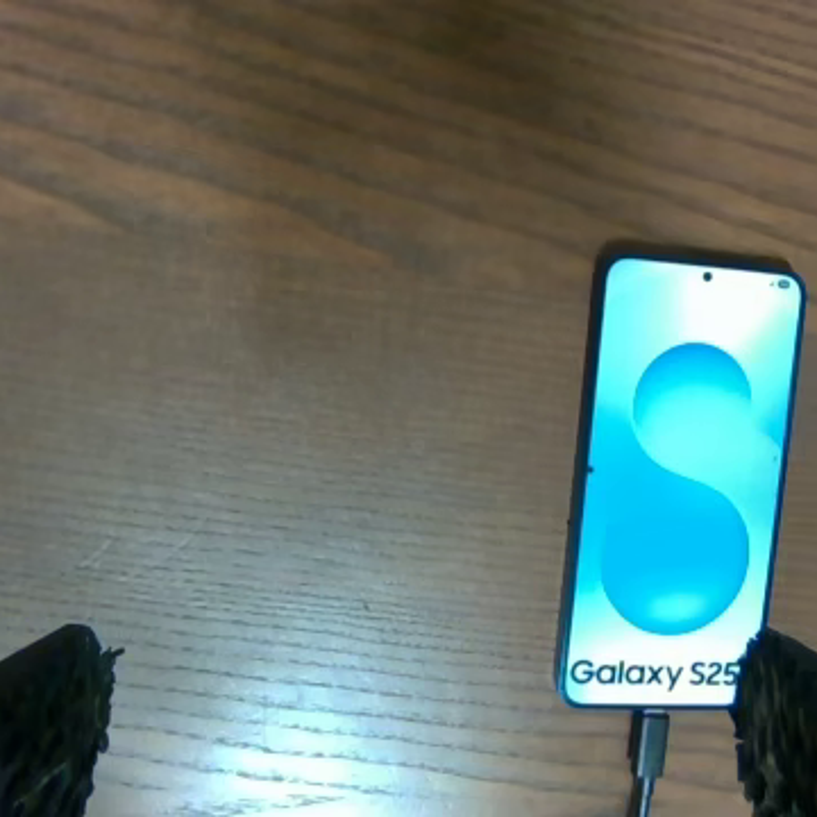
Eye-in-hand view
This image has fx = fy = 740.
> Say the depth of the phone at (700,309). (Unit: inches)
9.9
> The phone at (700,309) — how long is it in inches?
6.3
